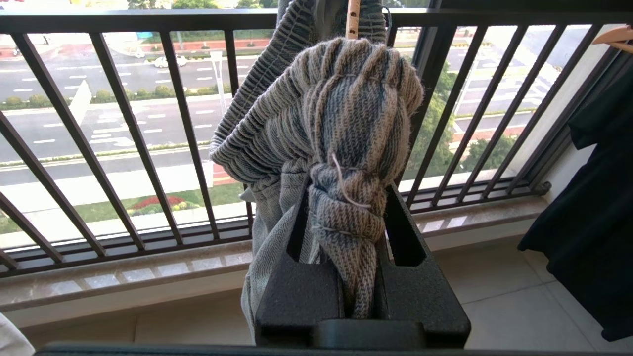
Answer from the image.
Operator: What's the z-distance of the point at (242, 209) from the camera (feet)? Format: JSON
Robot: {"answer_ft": 4.5}
